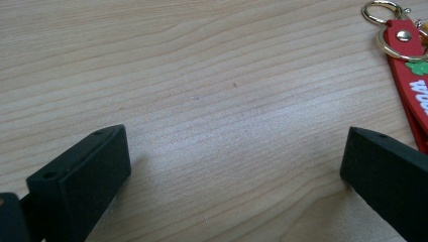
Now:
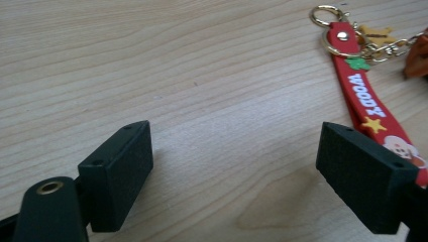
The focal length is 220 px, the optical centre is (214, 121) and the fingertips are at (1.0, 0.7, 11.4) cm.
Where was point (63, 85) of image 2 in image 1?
[99, 81]
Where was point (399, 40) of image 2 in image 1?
out of view
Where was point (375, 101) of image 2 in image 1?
out of view
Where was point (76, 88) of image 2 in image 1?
[111, 84]
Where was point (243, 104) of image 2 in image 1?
[287, 109]
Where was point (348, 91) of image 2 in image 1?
[409, 99]
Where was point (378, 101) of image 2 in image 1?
out of view
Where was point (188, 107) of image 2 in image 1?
[227, 110]
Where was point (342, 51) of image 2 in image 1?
[402, 54]
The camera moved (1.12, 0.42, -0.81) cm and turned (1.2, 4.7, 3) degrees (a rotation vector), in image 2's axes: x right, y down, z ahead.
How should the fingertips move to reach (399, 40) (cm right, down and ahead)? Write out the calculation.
In image 1: out of view, so can't triangulate
Depth by eye ≈ 14.5 cm
Right of the camera ≈ 12.4 cm
Down from the camera ≈ -5.4 cm
From the fingertips = (right, down, depth) - fingertips = (12.4, -5.4, 14.5) - (1.0, 0.7, 11.4) = (11.4, -6.1, 3.1) cm
Between the fingers? no
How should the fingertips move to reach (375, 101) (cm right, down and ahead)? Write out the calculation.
In image 1: out of view, so can't triangulate
Depth by eye ≈ 12.0 cm
Right of the camera = (x - centre x) * depth / focal length = (375 - 214) * 12.0 / 220 = 8.8 cm
Down from the camera = (y - centre y) * depth / focal length = (101 - 121) * 12.0 / 220 = -1.1 cm
From the fingertips = (right, down, depth) - fingertips = (8.8, -1.1, 12.0) - (1.0, 0.7, 11.4) = (7.8, -1.8, 0.6) cm
Between the fingers? no
